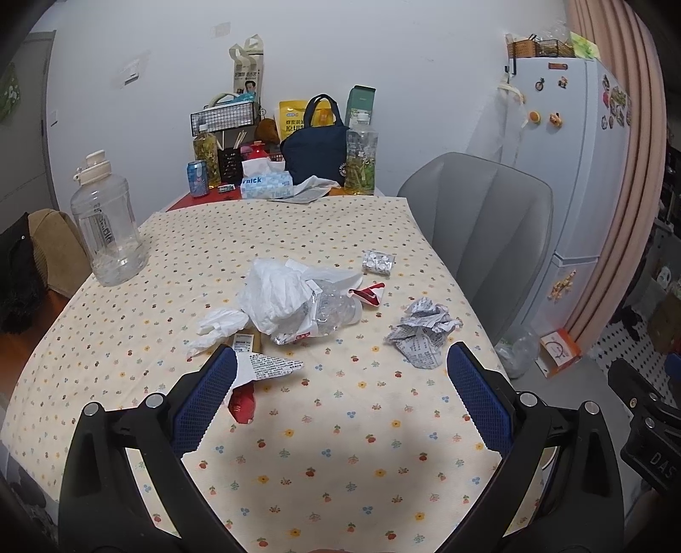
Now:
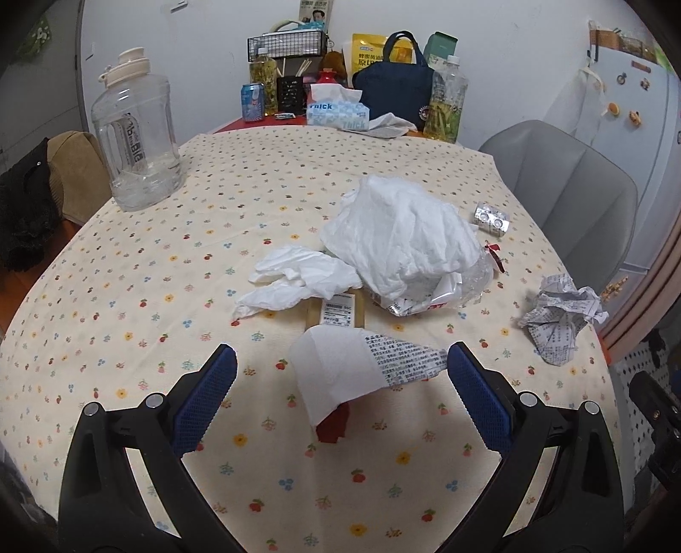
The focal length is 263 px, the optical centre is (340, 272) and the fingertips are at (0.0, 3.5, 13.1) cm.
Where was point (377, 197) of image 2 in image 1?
[256, 274]
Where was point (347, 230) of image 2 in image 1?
[246, 295]
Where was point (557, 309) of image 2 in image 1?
[407, 326]
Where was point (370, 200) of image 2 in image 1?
[254, 276]
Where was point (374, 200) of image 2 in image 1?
[255, 276]
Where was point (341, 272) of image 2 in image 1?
[241, 321]
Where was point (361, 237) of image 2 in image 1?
[251, 299]
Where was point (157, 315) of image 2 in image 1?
[140, 359]
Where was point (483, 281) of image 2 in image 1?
[348, 315]
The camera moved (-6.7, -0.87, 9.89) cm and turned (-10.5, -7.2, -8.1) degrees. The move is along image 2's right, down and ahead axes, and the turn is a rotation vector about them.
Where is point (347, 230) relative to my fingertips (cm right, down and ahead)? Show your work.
Same point in image 1: (246, 295)
Lens distortion: too large to triangulate
Estimated depth ~ 16.7 cm
Right of the camera = (x - centre x) * depth / focal length = (347 - 340) * 16.7 / 263 = 0.4 cm
Down from the camera = (y - centre y) * depth / focal length = (230 - 272) * 16.7 / 263 = -2.7 cm
From the fingertips = (right, down, depth) - fingertips = (0.4, -2.7, 16.7) - (0.0, 3.5, 13.1) = (0.4, -6.2, 3.6) cm
If I closed now, would that point be between the fingertips? no
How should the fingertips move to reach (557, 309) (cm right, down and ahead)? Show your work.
Same point in image 1: (407, 326)
Lens distortion: too large to triangulate
Estimated depth ~ 14.2 cm
Right of the camera ~ 16.0 cm
Down from the camera ~ 2.7 cm
From the fingertips = (right, down, depth) - fingertips = (16.0, 2.7, 14.2) - (0.0, 3.5, 13.1) = (16.0, -0.8, 1.1) cm
If I closed now, would that point be between the fingertips? no
